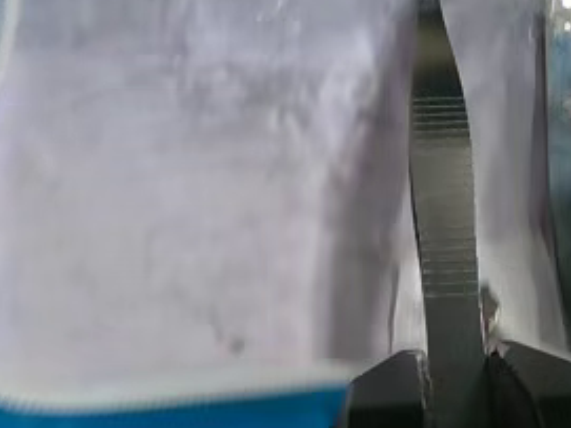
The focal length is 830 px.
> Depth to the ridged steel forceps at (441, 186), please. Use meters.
Approx. 0.114 m.
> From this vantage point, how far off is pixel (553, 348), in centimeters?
Approx. 12.9 cm.
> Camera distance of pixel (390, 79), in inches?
Approx. 6.0 in.
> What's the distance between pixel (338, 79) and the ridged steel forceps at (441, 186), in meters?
Approx. 0.046 m.
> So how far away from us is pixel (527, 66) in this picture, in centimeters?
Approx. 15.0 cm.
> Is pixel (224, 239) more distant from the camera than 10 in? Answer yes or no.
No.
